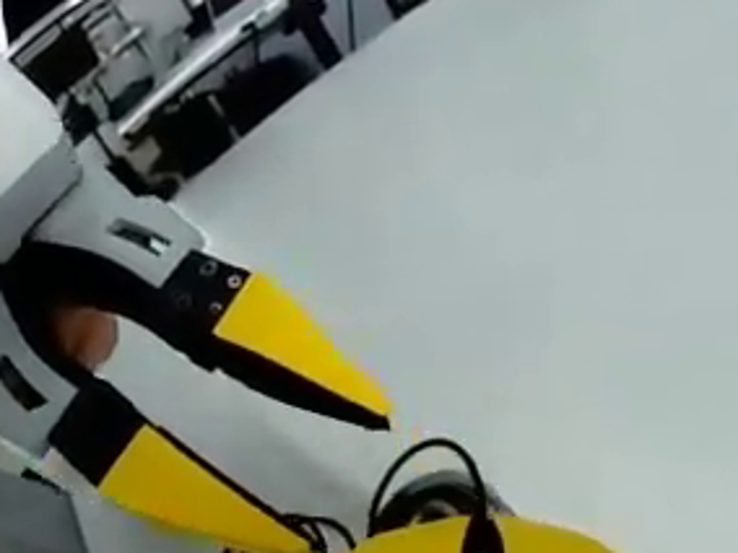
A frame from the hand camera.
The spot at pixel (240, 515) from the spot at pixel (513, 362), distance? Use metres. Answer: 0.119 metres.
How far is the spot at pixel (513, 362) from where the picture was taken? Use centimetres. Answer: 19.4 centimetres.
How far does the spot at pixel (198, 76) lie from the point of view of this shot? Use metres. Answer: 0.612 metres.
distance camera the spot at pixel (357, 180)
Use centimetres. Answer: 37.8 centimetres.
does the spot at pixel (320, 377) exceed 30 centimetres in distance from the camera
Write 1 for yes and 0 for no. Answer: 0
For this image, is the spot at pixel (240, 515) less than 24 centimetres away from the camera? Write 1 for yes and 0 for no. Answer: 1
